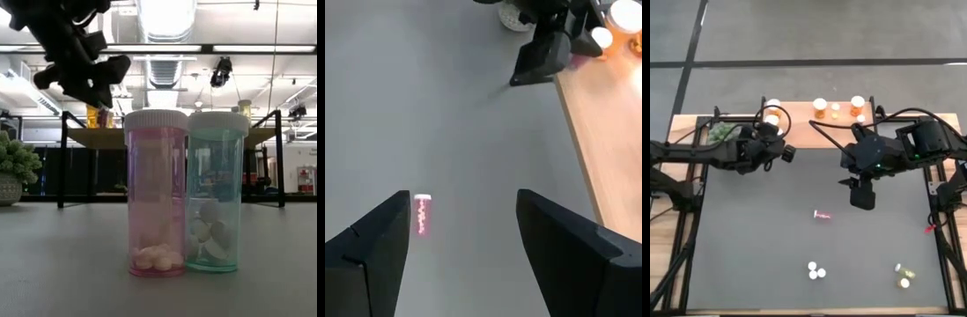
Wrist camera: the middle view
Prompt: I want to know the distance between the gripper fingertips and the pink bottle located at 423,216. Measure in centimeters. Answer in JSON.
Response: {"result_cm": 35.7}

